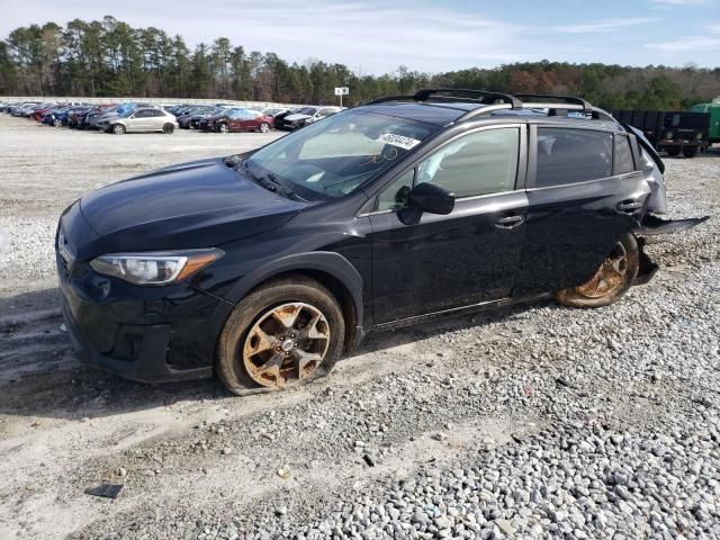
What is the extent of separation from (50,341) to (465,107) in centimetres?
356

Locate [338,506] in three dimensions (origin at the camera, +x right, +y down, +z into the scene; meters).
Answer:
(-0.10, 1.11, 2.57)

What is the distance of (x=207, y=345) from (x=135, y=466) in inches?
28.0

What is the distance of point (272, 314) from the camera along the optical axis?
10.8ft

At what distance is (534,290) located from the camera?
4.45 m

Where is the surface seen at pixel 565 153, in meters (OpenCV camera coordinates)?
(1.65, -0.93, 4.41)

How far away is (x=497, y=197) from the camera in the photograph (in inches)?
156

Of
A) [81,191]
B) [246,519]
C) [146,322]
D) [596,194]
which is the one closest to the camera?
[246,519]

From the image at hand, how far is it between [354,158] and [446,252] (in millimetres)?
925

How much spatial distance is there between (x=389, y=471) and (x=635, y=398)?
182cm

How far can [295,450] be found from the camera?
2.97m

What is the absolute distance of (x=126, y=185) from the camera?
3.98 meters

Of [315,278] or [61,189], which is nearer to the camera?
[315,278]

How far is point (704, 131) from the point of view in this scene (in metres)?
19.7

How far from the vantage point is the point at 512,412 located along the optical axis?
342 centimetres

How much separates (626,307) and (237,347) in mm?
3698

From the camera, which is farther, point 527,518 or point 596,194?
point 596,194

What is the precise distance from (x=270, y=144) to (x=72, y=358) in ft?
7.61

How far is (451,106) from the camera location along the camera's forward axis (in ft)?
14.3

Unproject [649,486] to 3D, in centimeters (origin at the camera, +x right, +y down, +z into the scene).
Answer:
(146, 109, 278)

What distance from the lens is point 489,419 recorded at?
3.34 meters

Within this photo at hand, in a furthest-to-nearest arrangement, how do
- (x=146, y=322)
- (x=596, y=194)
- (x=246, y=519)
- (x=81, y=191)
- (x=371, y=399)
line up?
(x=81, y=191) > (x=596, y=194) > (x=371, y=399) > (x=146, y=322) > (x=246, y=519)
